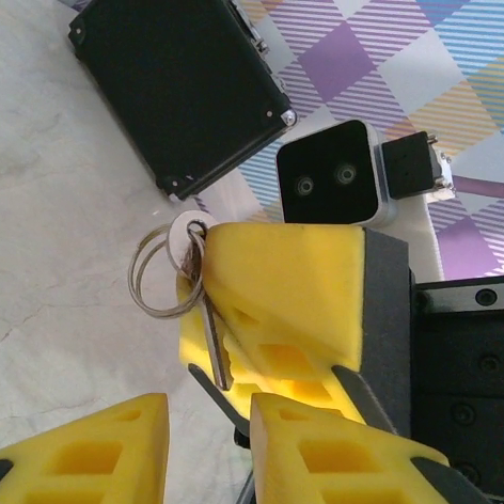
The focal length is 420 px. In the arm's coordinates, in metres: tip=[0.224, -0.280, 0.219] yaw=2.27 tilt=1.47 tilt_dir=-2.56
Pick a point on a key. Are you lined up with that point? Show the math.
Key: pixel (215, 347)
Spot straight below the gripper: (210, 416)
Gap right in the image ≈ -0.007 m
Gap up in the image ≈ 0.012 m
Image right, in the arm's axes = (cos(yaw), sin(yaw)) = (cos(2.27), sin(2.27)) = (-0.644, 0.765)
Image up, in the arm's axes = (-sin(yaw), cos(yaw)) = (-0.765, -0.644)
Move = gap right × image right + gap up × image up = -0.007 × (-0.644, 0.765) + 0.012 × (-0.765, -0.644) = (-0.005, -0.013) m
Goal = tip + move = (0.224, -0.280) + (-0.005, -0.013) = (0.219, -0.293) m
Length of the move = √((-0.005)² + (-0.013)²) = 0.014 m
Lined up (within 0.02 m)? 0.014 < 0.02, so yes
